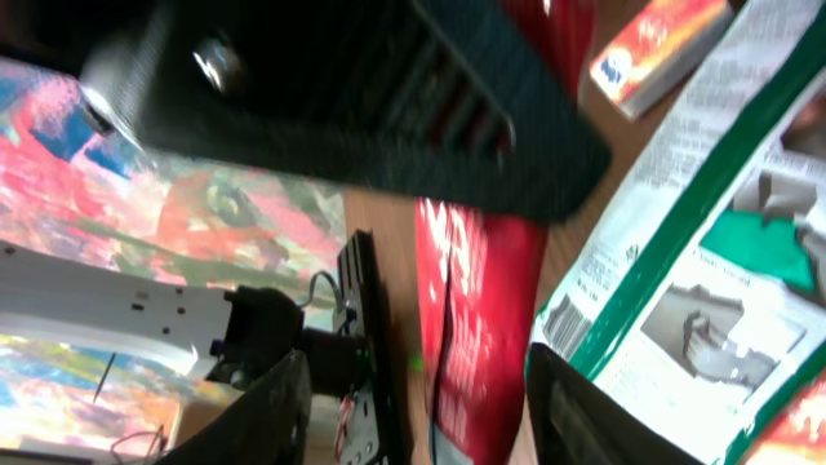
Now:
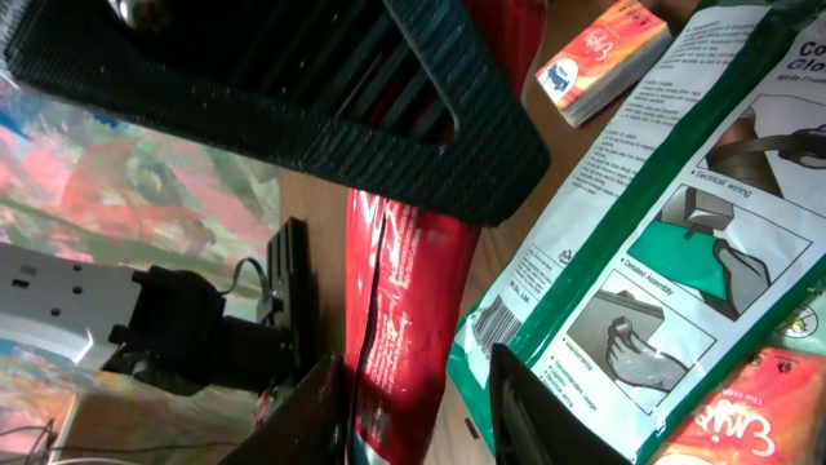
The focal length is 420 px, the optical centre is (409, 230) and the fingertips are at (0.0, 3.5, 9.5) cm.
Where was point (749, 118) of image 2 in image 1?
[824, 92]
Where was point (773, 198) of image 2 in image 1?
out of view
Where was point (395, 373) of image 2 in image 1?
[474, 374]
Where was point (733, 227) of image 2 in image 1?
[818, 210]
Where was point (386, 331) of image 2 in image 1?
[463, 333]
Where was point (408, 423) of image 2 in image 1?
[489, 422]
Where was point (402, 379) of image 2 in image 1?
[481, 379]
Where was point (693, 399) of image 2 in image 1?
[785, 395]
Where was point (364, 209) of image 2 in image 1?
[431, 219]
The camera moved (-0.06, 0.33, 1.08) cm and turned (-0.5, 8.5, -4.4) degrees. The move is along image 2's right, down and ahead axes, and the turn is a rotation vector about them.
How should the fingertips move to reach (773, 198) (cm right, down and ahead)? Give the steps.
In image 1: out of view, so can't triangulate
Depth by eye ≈ 15.4 cm
Right of the camera ≈ 13.5 cm
Down from the camera ≈ -1.2 cm
From the fingertips = (right, down, depth) − fingertips = (13.5, -1.2, 15.4) − (0.0, 3.5, 9.5) = (13.5, -4.7, 5.9) cm
Is that point where the fingertips would close? no
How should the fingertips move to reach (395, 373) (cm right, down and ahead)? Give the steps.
In image 1: (474, 374)
Lens distortion: small
Corrected for the turn = (474, 374) rotated by (0.5, -8.5, 4.4) degrees = (400, 371)
Parallax in x = 400 − 395 = 5 px, too small to triangulate
Depth by eye ≈ 7.5 cm
Right of the camera = (x − centre x) × depth / focal length = (395 − 409) × 7.5 / 420 = -0.2 cm
Down from the camera = (y − centre y) × depth / focal length = (373 − 230) × 7.5 / 420 = 2.6 cm
From the fingertips = (right, down, depth) − fingertips = (-0.2, 2.6, 7.5) − (0.0, 3.5, 9.5) = (-0.2, -0.9, -2.0) cm
Is that point where the fingertips would close? maybe
